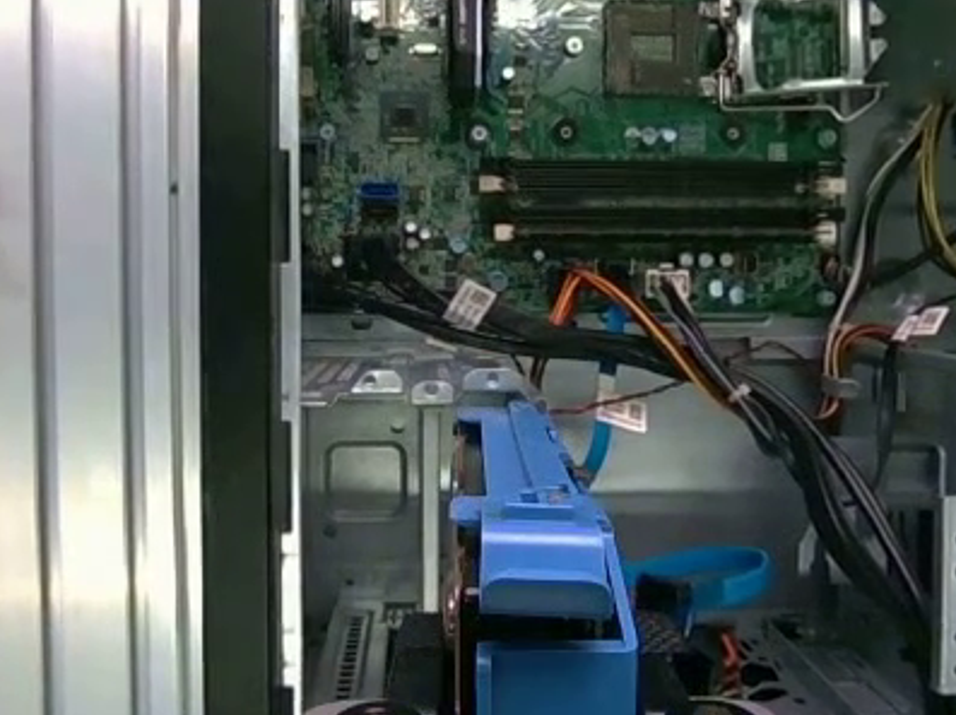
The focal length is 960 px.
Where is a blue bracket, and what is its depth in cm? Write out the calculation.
Position in the image: (555, 692)
Endpoints: (480, 632), (631, 620)
Apparent span = sqrt((631 - 480)**2 + (632 - 620)**2) = 151 px
Physical span ~ 2.1 cm
Distance = focal length * physical span / apparent span = 960 * 2.1 / 151 = 13.4 cm
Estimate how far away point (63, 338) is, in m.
0.43
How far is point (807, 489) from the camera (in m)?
0.35
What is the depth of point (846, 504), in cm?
35.5
